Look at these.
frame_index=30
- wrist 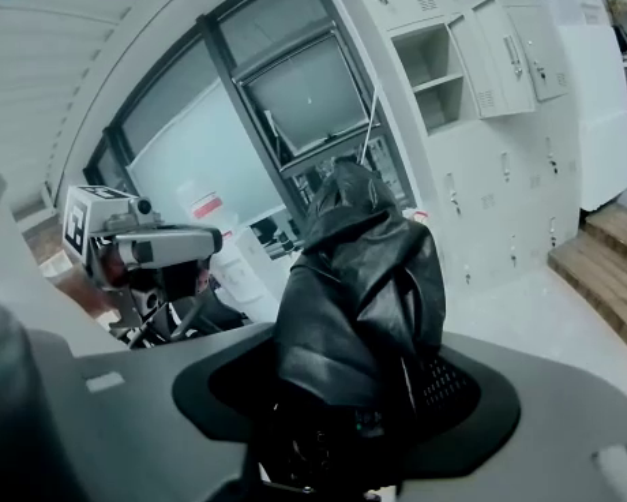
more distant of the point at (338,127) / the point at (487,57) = the point at (338,127)
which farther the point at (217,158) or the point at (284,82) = the point at (217,158)
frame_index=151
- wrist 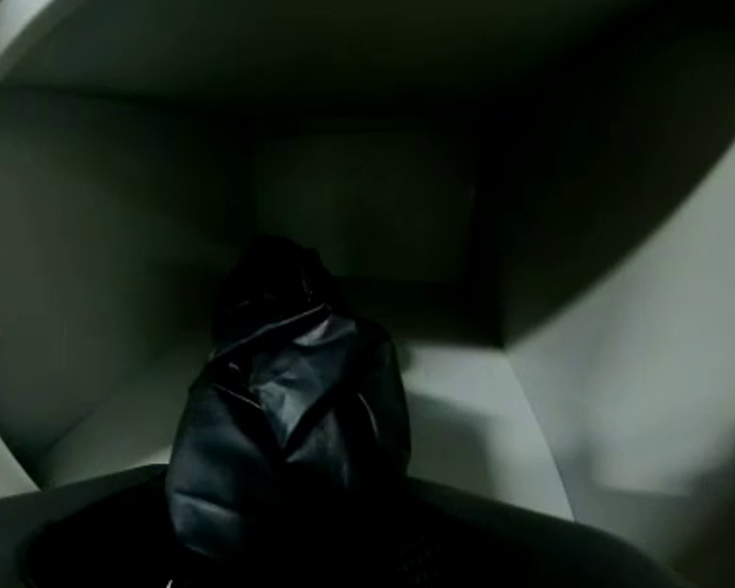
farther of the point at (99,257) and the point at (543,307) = the point at (543,307)
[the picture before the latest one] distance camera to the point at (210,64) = 124 cm
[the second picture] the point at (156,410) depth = 14 cm
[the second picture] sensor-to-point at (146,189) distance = 18 cm
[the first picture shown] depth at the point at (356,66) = 102 cm
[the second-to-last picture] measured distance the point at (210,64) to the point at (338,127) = 123 cm
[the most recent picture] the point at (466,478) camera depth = 14 cm
